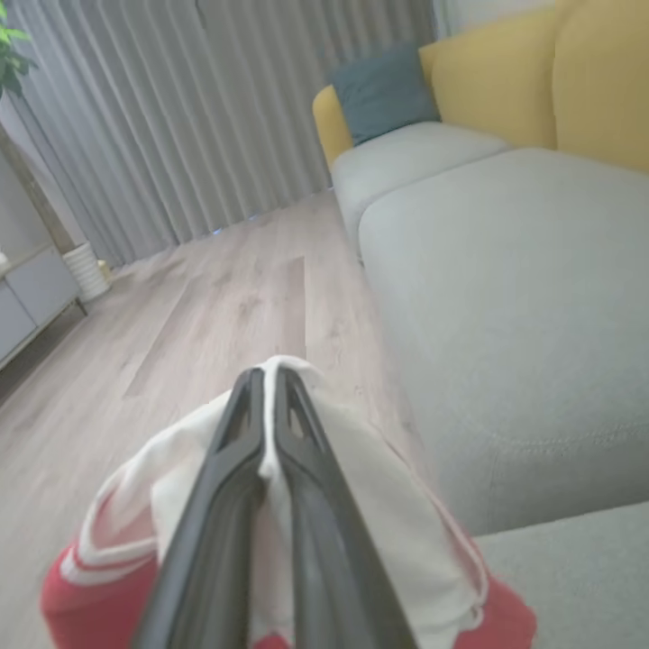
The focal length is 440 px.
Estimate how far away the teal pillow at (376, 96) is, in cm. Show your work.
Actual size ≈ 43.0 cm
Edges: (343, 107), (425, 80)
Size in the image = sqrt((425 - 343)^2 + (107 - 80)^2) = 86 px
Depth = focal length * actual size / size in the image = 440 * 43.0 / 86 = 220.0 cm
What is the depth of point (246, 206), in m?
3.522
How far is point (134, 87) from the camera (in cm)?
315.1
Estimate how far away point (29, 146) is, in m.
3.335
